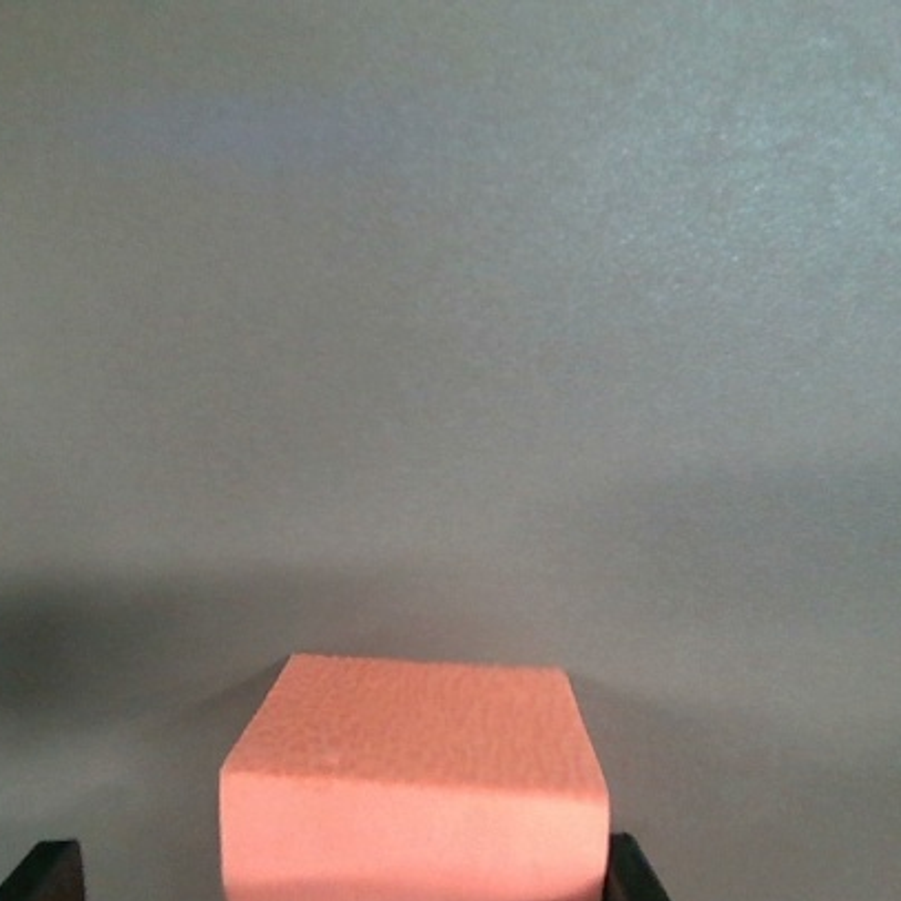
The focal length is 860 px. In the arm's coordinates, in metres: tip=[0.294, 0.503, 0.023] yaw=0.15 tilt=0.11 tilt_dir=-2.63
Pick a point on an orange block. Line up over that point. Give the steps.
Orange block: pixel (415, 809)
Going straight down, the gripper lands at: (340, 846)
Error right in the image ~ 0.017 m
Error up in the image ~ 0.024 m
Image right, in the arm's axes = (cos(yaw), sin(yaw)) = (cos(0.15), sin(0.15)) = (0.989, 0.149)
Image up, in the arm's axes = (-sin(yaw), cos(yaw)) = (-0.149, 0.989)
Move = error right * image right + error up * image up = 0.017 * (0.989, 0.149) + 0.024 * (-0.149, 0.989) = (0.013, 0.026) m
New position = tip + move = (0.294, 0.503) + (0.013, 0.026) = (0.307, 0.529) m
Length of the move = sqrt(0.013**2 + 0.026**2) = 0.029 m
Lined up before moving (within 0.02 m)? 0.029 >= 0.02, so no
